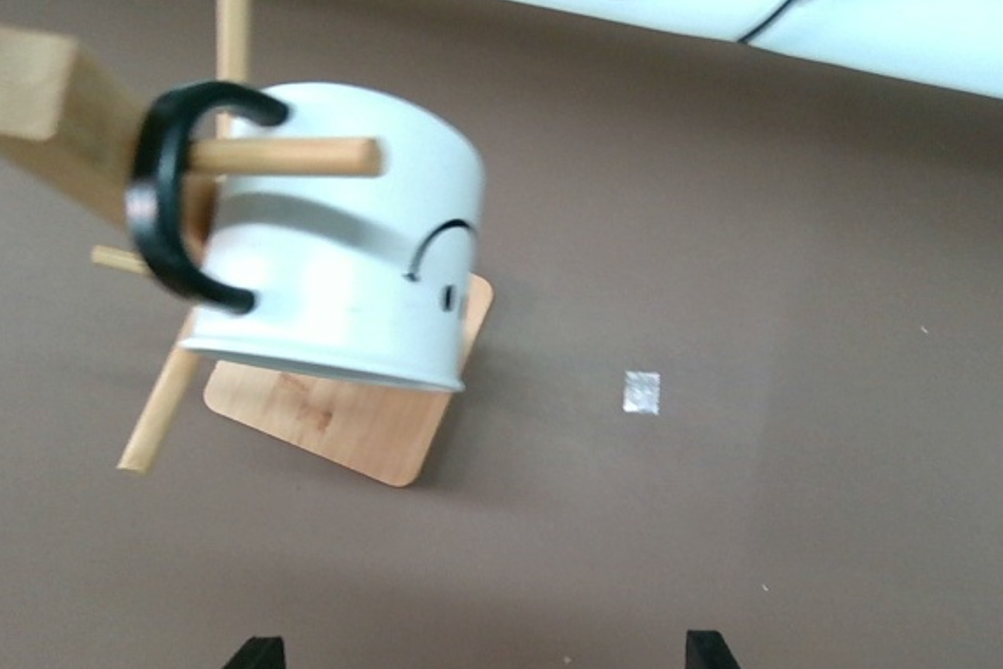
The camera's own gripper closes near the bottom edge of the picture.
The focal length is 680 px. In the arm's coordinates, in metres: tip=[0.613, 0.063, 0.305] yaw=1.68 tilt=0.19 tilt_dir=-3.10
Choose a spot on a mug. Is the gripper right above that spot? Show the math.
Mug: at (335, 275)
Where the gripper would land: (514, 527)
Error right in the picture ≈ -0.045 m
Error up in the picture ≈ 0.101 m
Picture right, in the arm's axes = (cos(yaw), sin(yaw)) = (cos(1.68), sin(1.68)) = (-0.109, 0.994)
Picture up, in the arm's axes = (-sin(yaw), cos(yaw)) = (-0.994, -0.109)
Move = error right × picture right + error up × picture up = -0.045 × (-0.109, 0.994) + 0.101 × (-0.994, -0.109) = (-0.095, -0.056) m
New position = tip + move = (0.613, 0.063) + (-0.095, -0.056) = (0.518, 0.007) m
Length of the move = √((-0.095)² + (-0.056)²) = 0.110 m
Lined up (within 0.02 m)? 0.110 ≥ 0.02, so no
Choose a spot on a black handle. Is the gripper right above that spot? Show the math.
Black handle: at (179, 109)
Where the gripper would land: (514, 527)
Error right in the picture ≈ -0.077 m
Error up in the picture ≈ 0.135 m
Picture right, in the arm's axes = (cos(yaw), sin(yaw)) = (cos(1.68), sin(1.68)) = (-0.109, 0.994)
Picture up, in the arm's axes = (-sin(yaw), cos(yaw)) = (-0.994, -0.109)
Move = error right × picture right + error up × picture up = -0.077 × (-0.109, 0.994) + 0.135 × (-0.994, -0.109) = (-0.126, -0.091) m
New position = tip + move = (0.613, 0.063) + (-0.126, -0.091) = (0.487, -0.028) m
Length of the move = √((-0.126)² + (-0.091)²) = 0.155 m
Lined up (within 0.02 m)? 0.155 ≥ 0.02, so no
